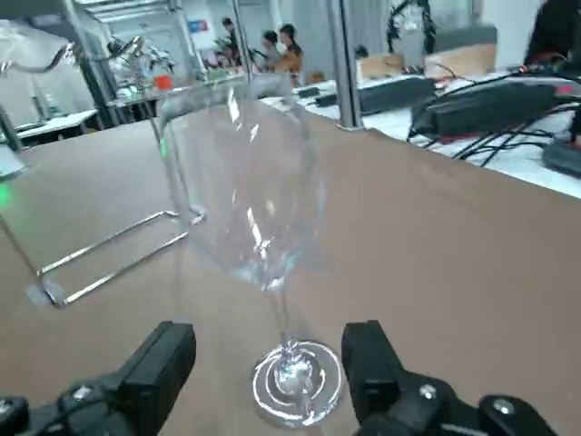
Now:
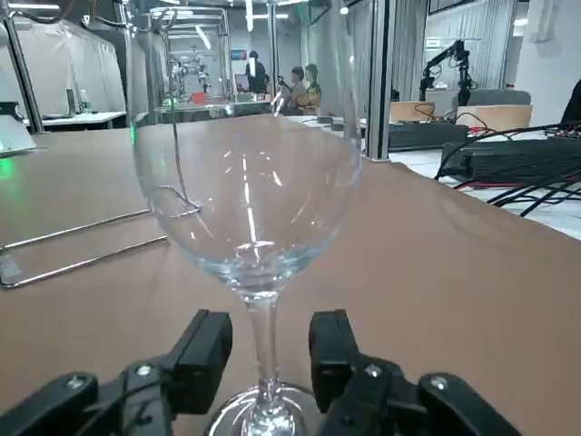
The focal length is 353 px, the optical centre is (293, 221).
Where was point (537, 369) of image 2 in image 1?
[486, 299]
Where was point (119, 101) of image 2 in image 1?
[85, 99]
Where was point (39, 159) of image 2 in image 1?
[32, 180]
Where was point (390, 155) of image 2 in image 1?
[364, 121]
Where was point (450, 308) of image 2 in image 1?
[422, 262]
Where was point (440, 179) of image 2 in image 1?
[412, 140]
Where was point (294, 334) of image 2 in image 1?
[301, 305]
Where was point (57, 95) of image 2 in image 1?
[23, 104]
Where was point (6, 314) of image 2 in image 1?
[67, 329]
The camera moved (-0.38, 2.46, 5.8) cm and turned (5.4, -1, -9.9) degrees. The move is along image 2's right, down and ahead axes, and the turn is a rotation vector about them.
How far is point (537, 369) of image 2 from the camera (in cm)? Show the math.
Match in image 1: (486, 299)
Lens distortion: small
With the camera's turn undone = (486, 299) rotated by (-5.4, 1, 9.9) degrees = (480, 370)
Parallax in x = 480 - 537 = -57 px
Pixels from centre = 480 - 293 = 187 px
Depth = (focal length * move right - pixels from centre * move ahead) / parallax = (353 * (-0.38) - 187 * 5.8) / (-57) = (-134.14 - 1084.6) / (-57) = -1218.74 / (-57) = 21.4 cm
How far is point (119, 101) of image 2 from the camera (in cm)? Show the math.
Match in image 1: (85, 99)
Lens distortion: small
With the camera's turn undone = (85, 99) rotated by (-5.4, 1, 9.9) degrees = (120, 104)
Parallax in y = 104 - 101 = 3 px, too small to triangulate
Depth: about 529.5 cm
